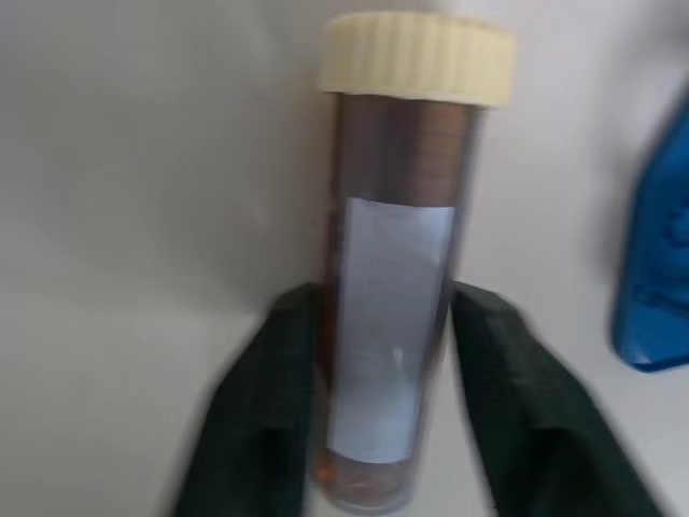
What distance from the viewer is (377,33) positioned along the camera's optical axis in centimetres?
6.8

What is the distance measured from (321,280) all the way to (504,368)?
0.044 metres

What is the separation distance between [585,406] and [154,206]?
0.091 m

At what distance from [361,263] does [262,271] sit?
2.6cm

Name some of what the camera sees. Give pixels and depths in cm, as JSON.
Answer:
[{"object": "test tube", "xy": [392, 249], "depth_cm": 8.1}]

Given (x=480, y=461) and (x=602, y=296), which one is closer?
(x=480, y=461)

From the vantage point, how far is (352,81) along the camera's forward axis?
72 mm

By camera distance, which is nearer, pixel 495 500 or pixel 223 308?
pixel 495 500

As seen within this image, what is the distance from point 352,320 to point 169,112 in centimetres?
5.7

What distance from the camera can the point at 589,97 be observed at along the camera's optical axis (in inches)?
4.24

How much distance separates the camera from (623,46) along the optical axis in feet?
0.346

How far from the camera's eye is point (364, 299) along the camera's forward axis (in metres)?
0.086

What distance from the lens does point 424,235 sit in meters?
0.080

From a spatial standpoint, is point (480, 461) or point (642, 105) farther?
point (642, 105)

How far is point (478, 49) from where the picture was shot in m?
0.070

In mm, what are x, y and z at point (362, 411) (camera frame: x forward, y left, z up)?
(97, -4, -35)

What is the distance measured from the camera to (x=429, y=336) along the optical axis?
0.295ft

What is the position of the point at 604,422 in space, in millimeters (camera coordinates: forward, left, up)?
(66, -41, -25)
